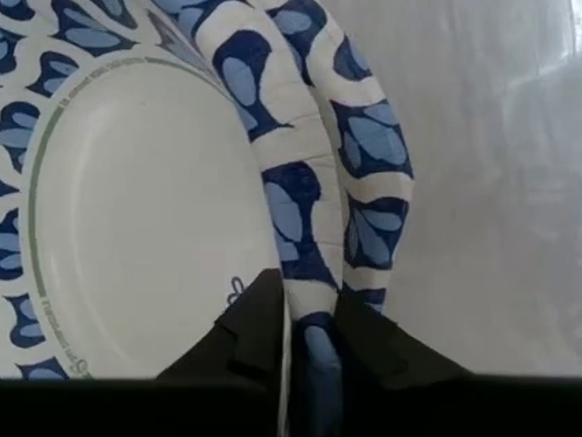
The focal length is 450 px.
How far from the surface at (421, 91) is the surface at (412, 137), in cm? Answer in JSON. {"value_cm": 1.4}
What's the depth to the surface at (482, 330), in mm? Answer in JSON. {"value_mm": 151}
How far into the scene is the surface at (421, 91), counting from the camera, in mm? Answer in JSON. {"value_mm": 141}
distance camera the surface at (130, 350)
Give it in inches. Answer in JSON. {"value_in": 6.5}
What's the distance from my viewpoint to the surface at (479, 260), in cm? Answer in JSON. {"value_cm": 14.7}
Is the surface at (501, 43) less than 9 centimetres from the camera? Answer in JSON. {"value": false}
